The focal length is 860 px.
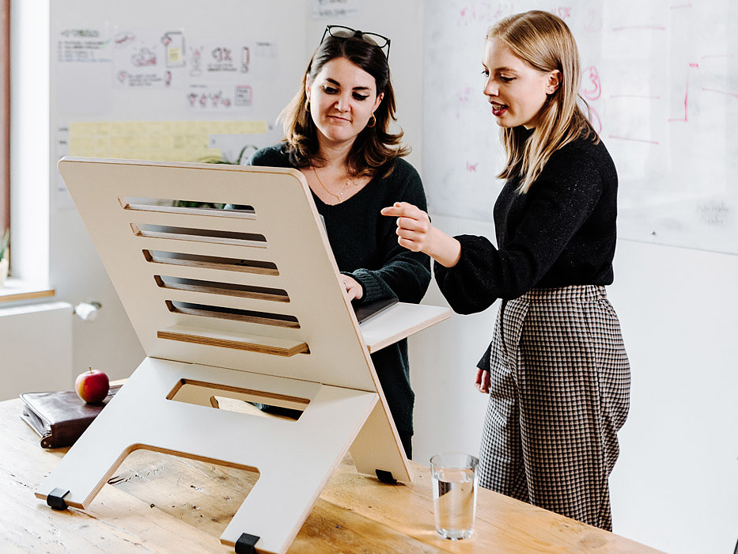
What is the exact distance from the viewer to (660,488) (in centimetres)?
254

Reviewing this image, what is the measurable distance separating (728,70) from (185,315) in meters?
1.63

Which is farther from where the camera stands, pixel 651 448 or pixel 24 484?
pixel 651 448

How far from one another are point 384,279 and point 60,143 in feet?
5.29

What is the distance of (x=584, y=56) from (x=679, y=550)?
4.87ft

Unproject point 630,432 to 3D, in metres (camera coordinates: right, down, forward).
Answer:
(0.80, 0.47, 2.60)

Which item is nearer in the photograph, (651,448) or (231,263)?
(231,263)

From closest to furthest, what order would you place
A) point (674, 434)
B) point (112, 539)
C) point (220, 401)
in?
point (112, 539)
point (220, 401)
point (674, 434)

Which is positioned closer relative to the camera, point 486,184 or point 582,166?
point 582,166

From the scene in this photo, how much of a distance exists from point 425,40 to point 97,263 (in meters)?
1.42

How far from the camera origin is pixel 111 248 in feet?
4.17

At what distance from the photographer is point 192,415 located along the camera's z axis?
1.27 metres

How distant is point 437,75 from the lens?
3.08 metres

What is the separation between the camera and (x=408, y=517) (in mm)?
1228

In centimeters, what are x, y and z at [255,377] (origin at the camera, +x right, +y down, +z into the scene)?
(-17, 15, 130)

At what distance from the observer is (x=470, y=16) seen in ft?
9.53

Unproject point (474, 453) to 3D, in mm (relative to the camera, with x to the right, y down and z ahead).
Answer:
(381, 640, 3092)

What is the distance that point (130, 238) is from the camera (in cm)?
124

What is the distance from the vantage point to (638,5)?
2406 mm

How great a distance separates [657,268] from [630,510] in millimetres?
761

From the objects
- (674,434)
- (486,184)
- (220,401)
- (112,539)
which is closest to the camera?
(112,539)

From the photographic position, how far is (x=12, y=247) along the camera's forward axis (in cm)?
304

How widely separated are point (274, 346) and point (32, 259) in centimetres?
206
